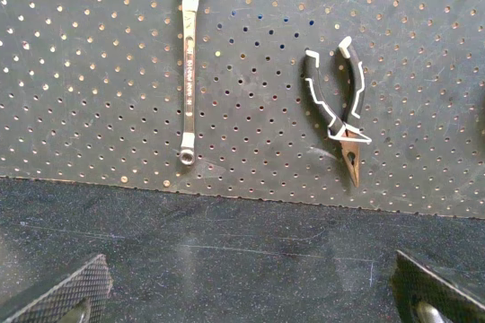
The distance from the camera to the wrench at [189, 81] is 29.8 cm.
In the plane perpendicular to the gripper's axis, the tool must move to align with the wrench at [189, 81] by 6.9 cm left and 1.6 cm up.
